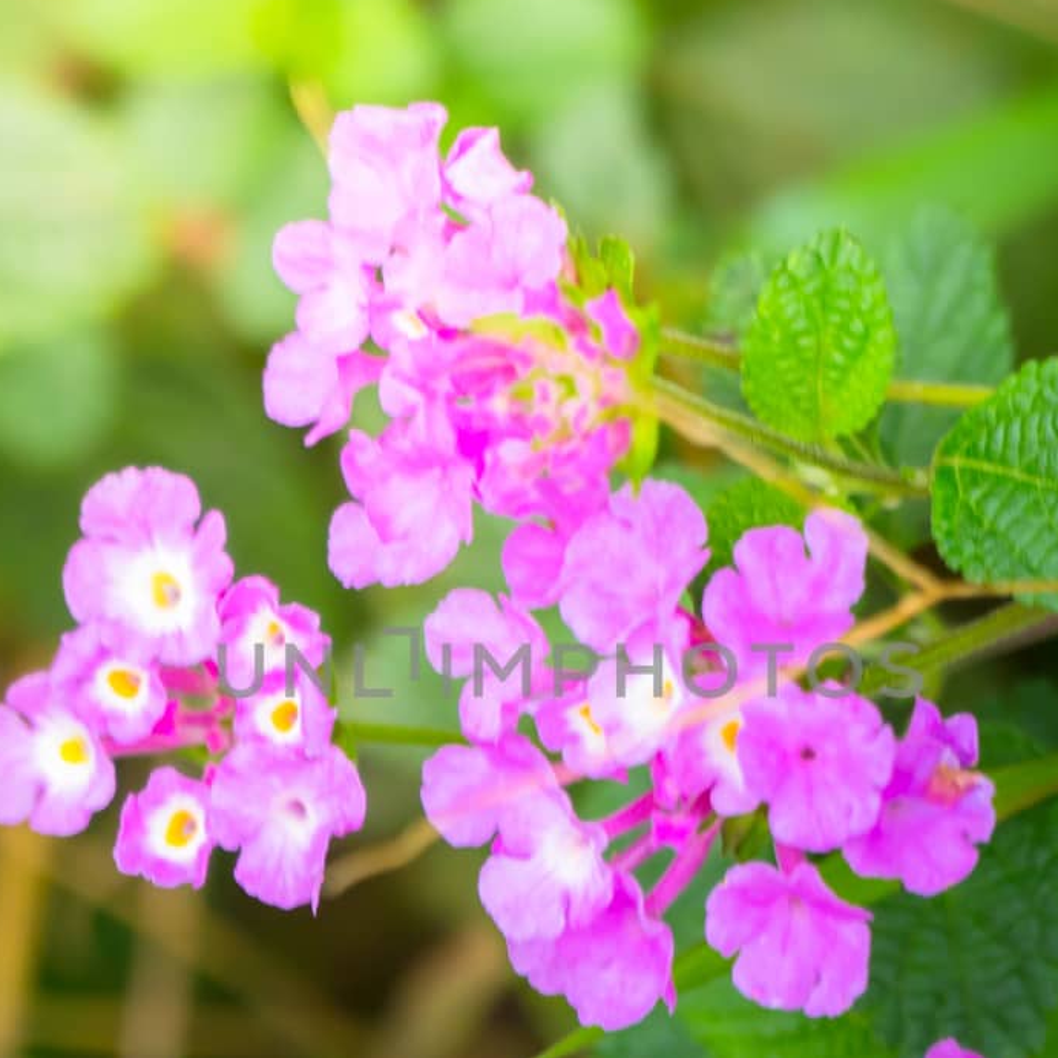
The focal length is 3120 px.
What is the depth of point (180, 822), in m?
0.18
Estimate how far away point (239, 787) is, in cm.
17.2
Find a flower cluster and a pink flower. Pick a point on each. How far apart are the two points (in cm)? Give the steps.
Flower cluster: pixel (693, 756), depth ≈ 16.6 cm
Pink flower: pixel (149, 565), depth ≈ 17.8 cm
Gap in the image plane ≈ 3.2 cm
Depth gap = 17.8 - 16.6 = 1.2 cm
Distance = √(gap in the image plane² + depth gap²) = √(3.2² + 1.2²) = 3.4 cm
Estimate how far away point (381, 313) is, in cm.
17.4
